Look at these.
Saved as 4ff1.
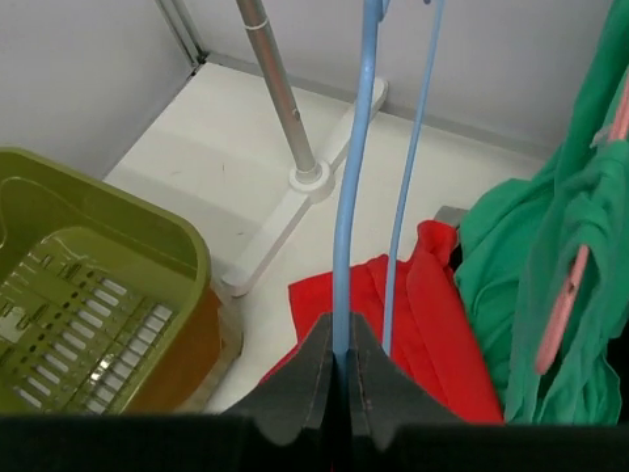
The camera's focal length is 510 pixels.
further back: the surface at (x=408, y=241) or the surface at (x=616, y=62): the surface at (x=408, y=241)
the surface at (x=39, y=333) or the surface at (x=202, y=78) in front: the surface at (x=39, y=333)
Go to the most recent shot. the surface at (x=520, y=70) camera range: 58.5 cm
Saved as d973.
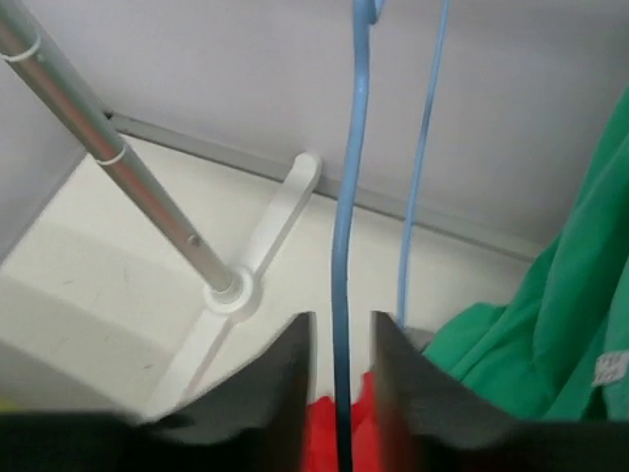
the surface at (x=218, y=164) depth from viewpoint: 66.3 cm
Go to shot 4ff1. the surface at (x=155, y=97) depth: 89.2 cm
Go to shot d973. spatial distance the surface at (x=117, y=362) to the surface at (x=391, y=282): 30.3 cm
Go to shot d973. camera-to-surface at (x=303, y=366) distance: 12.2 cm
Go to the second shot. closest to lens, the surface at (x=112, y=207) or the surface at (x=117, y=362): the surface at (x=117, y=362)
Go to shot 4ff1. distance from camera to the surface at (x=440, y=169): 66.0 cm
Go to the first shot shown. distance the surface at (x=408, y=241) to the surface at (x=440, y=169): 11.5 cm
